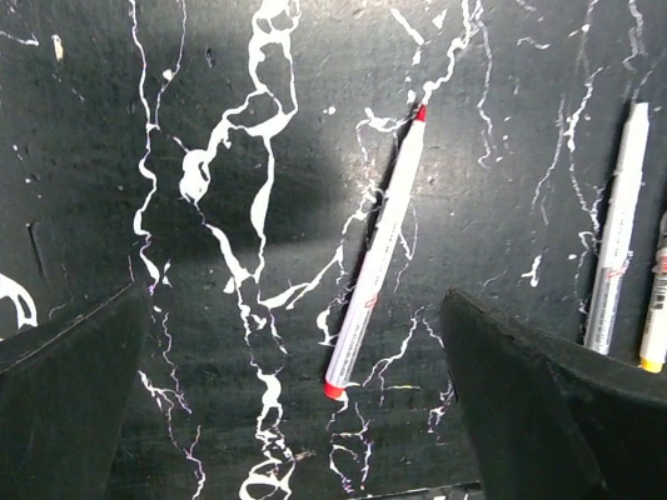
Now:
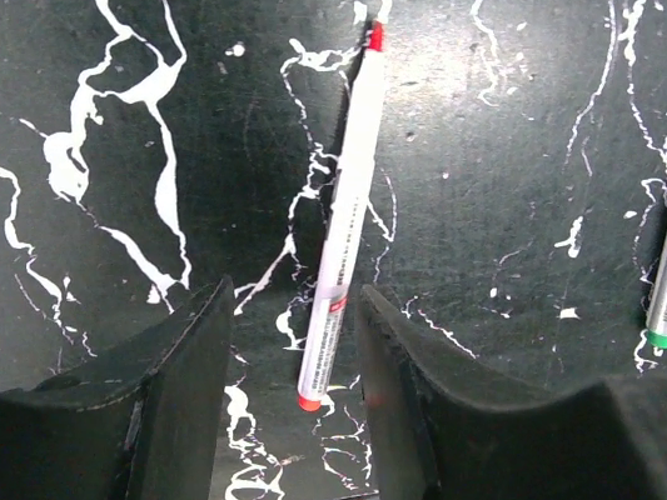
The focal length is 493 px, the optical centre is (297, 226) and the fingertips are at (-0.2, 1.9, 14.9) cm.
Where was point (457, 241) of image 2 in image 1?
[455, 265]
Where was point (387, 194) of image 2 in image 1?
[411, 223]
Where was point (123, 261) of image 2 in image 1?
[215, 255]
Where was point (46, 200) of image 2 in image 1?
[173, 199]
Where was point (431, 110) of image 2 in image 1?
[447, 166]
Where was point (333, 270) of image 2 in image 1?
[372, 273]
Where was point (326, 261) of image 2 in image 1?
[365, 269]
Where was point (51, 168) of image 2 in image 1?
[184, 175]
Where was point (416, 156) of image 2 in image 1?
[434, 197]
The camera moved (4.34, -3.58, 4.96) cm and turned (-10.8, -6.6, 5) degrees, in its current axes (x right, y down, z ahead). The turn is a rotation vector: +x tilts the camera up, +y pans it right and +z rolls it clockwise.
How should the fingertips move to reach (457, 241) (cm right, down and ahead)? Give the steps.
Match in image 1: (455, 265)
Lens distortion: small
Without the rotation = (455, 265) rotated by (10.8, 6.6, -5) degrees = (520, 154)
Disparity in y = 154 - 241 = -87 px
Pixels from centre = 154 - 226 = -72 px
Depth = (focal length × move down - pixels from centre × move ahead) / disparity = (493 × (-3.58) - (-72) × 4.96) / (-87) = (-1764.94 - (-357.12)) / (-87) = -1407.82 / (-87) = 16.2 cm
Right of the camera = (x - centre x) × depth / focal length = (457 - 297) × 16.2 / 493 = 5.3 cm
Down from the camera = (y - centre y) × depth / focal length = (241 - 226) × 16.2 / 493 = 0.5 cm
Offset = (right, down, depth) - fingertips = (5.3, 0.5, 16.2) - (-0.2, 1.9, 14.9) = (5.5, -1.4, 1.3) cm
If I closed now, would that point be between the fingertips? no
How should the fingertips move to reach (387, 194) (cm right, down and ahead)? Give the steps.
Match in image 1: (411, 223)
Lens distortion: small
Without the rotation = (411, 223) rotated by (10.8, 6.6, -5) degrees = (471, 114)
Disparity in x = 471 - 387 = 84 px
Pixels from centre = 471 - 297 = 174 px
Depth = (focal length × move right - pixels from centre × move ahead) / disparity = (493 × 4.34 - 174 × 4.96) / 84 = (2139.62 - 863.04) / 84 = 1276.58 / 84 = 15.2 cm
Right of the camera = (x - centre x) × depth / focal length = (387 - 297) × 15.2 / 493 = 2.8 cm
Down from the camera = (y - centre y) × depth / focal length = (194 - 226) × 15.2 / 493 = -1.0 cm
Offset = (right, down, depth) - fingertips = (2.8, -1.0, 15.2) - (-0.2, 1.9, 14.9) = (3.0, -2.9, 0.3) cm
If I closed now, would that point be between the fingertips? no
